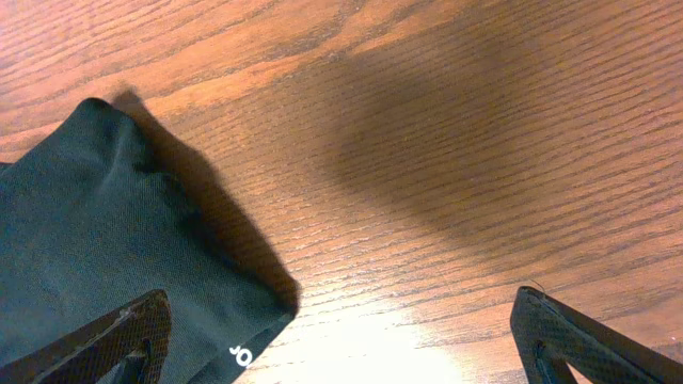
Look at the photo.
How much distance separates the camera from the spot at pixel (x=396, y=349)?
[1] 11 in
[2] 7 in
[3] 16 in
[2] 7 in
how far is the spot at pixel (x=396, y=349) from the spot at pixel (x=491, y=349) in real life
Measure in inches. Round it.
2 in.
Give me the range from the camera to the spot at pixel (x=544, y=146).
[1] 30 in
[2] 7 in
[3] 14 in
[2] 7 in
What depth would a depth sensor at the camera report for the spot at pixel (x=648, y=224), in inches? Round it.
6 in.
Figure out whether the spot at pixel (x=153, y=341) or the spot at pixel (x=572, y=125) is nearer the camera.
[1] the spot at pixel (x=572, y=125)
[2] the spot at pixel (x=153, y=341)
[2] the spot at pixel (x=153, y=341)
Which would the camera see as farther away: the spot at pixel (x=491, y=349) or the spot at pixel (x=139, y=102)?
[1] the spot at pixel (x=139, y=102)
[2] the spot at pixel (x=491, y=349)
[1] the spot at pixel (x=139, y=102)
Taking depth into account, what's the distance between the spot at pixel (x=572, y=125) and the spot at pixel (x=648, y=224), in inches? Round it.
2 in.
